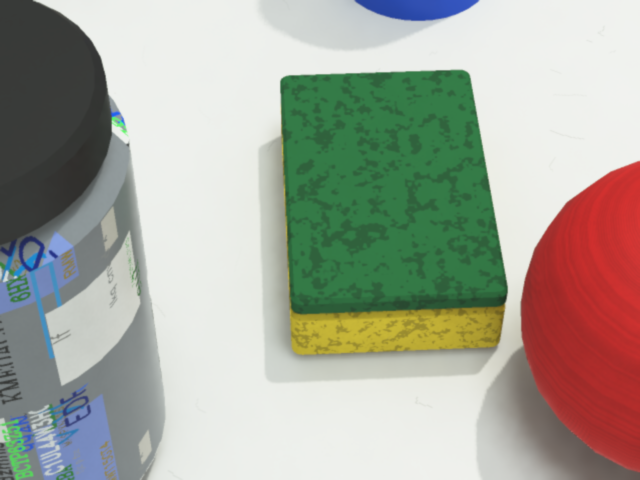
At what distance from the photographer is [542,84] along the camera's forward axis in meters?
0.456

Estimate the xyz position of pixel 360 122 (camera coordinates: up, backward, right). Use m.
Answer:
(0.034, -0.410, 0.012)

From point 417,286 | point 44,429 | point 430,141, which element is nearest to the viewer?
point 44,429

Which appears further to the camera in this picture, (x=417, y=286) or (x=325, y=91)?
(x=325, y=91)

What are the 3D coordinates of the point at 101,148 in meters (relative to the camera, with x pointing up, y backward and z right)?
(0.018, -0.281, -0.043)

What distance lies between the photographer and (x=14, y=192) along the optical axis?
0.861 ft

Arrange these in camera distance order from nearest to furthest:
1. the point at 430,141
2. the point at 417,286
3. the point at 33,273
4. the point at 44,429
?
1. the point at 33,273
2. the point at 44,429
3. the point at 417,286
4. the point at 430,141

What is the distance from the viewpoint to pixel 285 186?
394mm

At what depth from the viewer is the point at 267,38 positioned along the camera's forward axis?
1.544 ft

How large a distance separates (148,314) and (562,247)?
97 mm

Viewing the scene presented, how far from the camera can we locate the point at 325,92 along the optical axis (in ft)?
1.371

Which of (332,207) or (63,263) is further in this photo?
(332,207)

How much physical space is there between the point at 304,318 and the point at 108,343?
7.7cm

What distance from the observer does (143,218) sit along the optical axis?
0.418m

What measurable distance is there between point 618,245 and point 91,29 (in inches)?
8.65

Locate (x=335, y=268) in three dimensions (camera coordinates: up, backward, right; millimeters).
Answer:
(-7, -374, 4)

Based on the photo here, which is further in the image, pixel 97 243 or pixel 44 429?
pixel 44 429

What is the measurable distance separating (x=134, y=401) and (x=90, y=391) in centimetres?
2.2

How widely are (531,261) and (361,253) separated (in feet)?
0.160

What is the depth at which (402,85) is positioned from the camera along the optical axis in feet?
1.378

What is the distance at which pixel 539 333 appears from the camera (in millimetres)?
336

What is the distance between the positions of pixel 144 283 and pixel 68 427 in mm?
36

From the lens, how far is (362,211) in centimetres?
38.7
